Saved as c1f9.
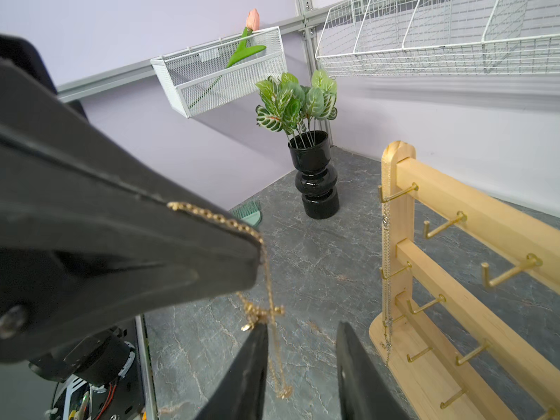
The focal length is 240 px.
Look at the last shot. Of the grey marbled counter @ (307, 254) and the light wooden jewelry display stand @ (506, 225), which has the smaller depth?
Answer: The light wooden jewelry display stand.
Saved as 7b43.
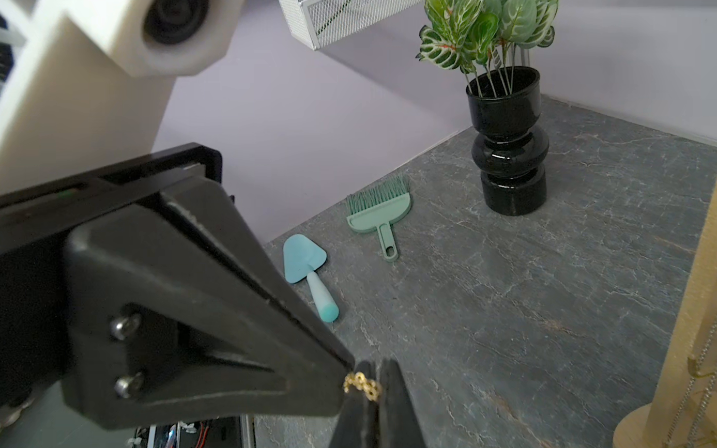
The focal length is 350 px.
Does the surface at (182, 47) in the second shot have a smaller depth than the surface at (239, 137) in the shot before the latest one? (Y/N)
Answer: Y.
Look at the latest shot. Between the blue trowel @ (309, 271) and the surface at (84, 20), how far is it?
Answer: 498 millimeters.
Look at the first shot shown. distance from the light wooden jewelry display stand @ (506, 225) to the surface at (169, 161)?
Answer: 665 millimeters.
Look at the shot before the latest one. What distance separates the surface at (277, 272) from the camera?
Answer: 494 millimeters.
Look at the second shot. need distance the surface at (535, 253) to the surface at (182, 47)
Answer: 463 millimeters.
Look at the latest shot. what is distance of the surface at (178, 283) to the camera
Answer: 93 millimeters.
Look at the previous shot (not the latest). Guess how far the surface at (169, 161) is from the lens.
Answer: 630 millimeters.
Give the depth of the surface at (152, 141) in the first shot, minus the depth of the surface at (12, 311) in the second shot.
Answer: 511 millimeters.
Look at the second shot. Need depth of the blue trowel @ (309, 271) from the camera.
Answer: 558 millimeters.
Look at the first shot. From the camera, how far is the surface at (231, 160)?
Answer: 712 millimeters.
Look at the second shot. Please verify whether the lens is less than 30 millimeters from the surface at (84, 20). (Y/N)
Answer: N.
